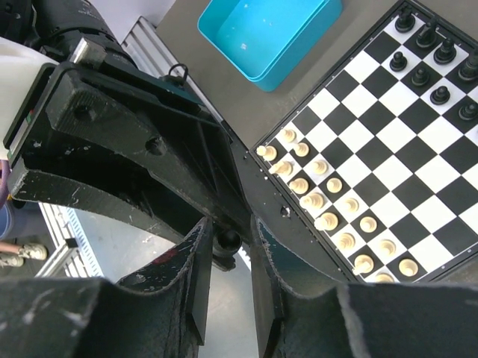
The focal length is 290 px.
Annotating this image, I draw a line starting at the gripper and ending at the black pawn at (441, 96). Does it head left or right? Right.
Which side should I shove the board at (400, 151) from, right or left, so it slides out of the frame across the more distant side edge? Right.
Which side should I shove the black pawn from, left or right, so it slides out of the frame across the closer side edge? Left.
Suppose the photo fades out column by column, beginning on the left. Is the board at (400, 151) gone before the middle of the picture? No.
